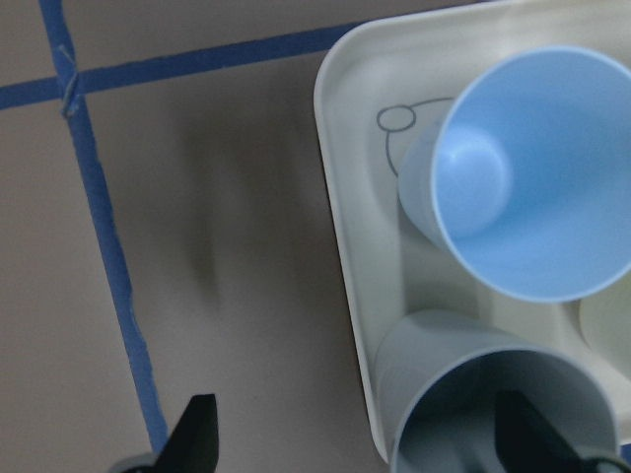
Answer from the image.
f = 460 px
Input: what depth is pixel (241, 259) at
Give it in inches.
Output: 8.4 in or so.
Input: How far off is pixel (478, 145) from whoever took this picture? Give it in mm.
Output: It's about 206 mm away.
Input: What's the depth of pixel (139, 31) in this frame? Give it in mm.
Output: Roughly 199 mm.
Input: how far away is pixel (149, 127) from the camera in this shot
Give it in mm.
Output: It's 204 mm away.
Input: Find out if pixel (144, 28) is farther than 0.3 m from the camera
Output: nope
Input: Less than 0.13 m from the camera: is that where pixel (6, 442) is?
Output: nope
